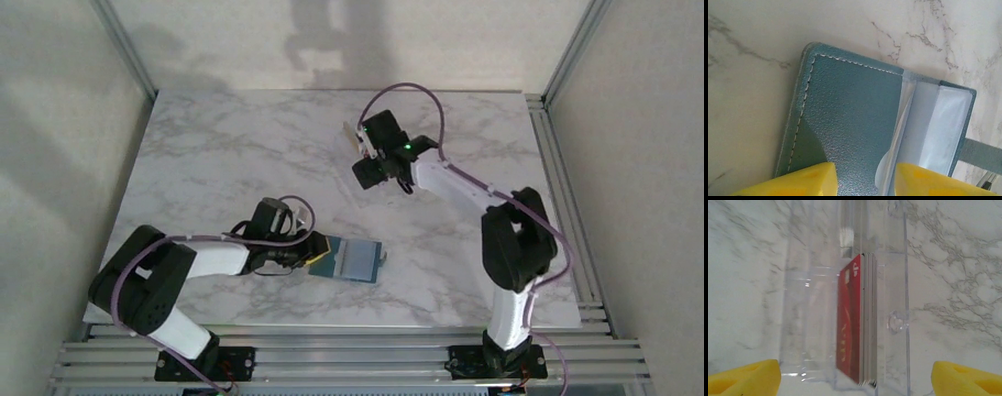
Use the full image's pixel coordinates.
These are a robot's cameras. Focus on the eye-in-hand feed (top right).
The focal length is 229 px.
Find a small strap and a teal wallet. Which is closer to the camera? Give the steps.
Small strap: pixel (995, 160), depth ≈ 17.3 cm
Teal wallet: pixel (846, 116), depth ≈ 9.2 cm
Depths: 9.2 < 17.3
Answer: teal wallet
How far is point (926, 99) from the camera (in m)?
0.13
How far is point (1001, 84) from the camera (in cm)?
33.2
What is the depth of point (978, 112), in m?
0.28
